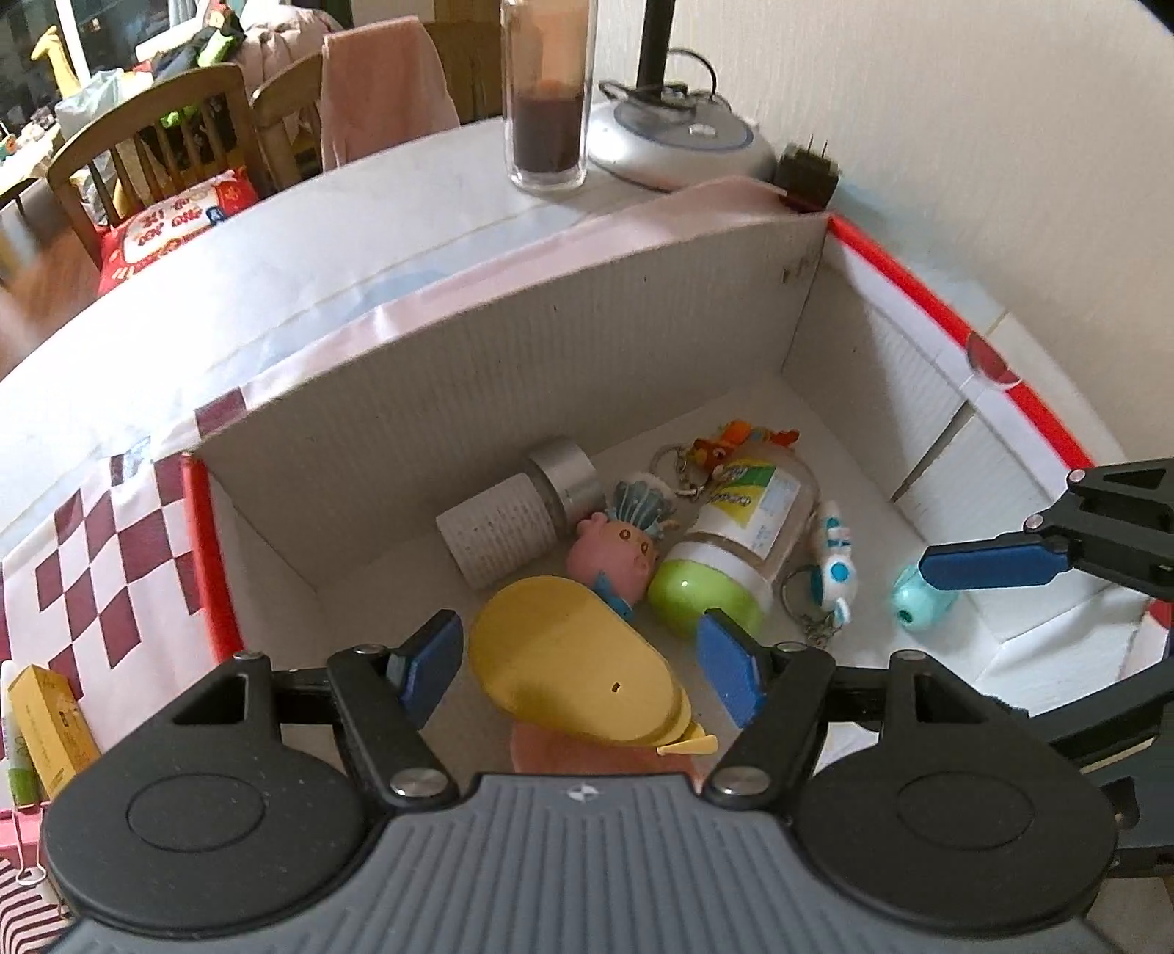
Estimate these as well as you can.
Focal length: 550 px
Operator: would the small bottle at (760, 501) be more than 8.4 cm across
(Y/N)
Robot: N
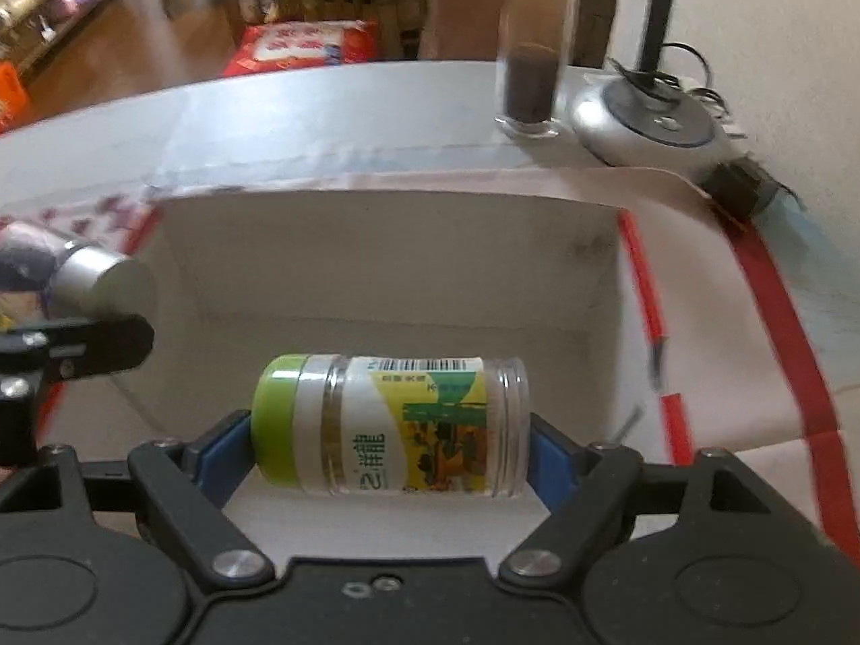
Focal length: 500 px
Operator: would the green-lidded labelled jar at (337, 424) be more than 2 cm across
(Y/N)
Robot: Y
